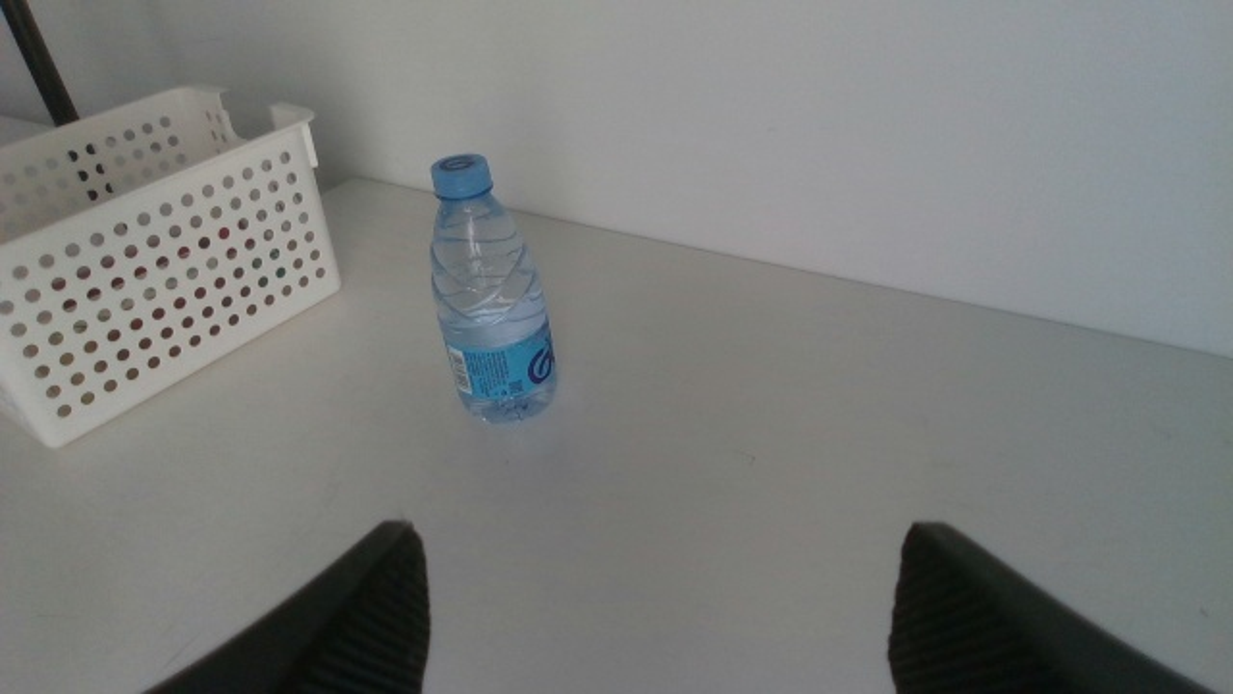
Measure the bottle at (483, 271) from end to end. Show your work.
Real size ~ 16.3 cm
Edges: (460, 154), (513, 419)
Apparent size = sqrt((513 - 460)**2 + (419 - 154)**2) = 270 px
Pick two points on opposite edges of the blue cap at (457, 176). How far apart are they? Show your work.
Real size ~ 3.1 cm
Edges: (432, 176), (490, 176)
Apparent size = 490 - 432 = 58 px
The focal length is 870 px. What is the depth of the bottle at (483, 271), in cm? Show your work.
Distance from the camera = focal length * real size / apparent size = 870 * 16.3 / 270 = 52.5 cm
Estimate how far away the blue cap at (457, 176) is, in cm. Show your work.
Distance from the camera = focal length * real size / apparent size = 870 * 3.1 / 58 = 46.5 cm
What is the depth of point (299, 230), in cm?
66.5
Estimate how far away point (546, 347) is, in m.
0.54
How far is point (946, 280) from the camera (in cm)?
61.6
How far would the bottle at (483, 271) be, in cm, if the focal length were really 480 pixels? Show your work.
Distance from the camera = focal length * real size / apparent size = 480 * 16.3 / 270 = 29.0 cm
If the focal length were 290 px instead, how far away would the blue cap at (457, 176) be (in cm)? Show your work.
Distance from the camera = focal length * real size / apparent size = 290 * 3.1 / 58 = 15.5 cm
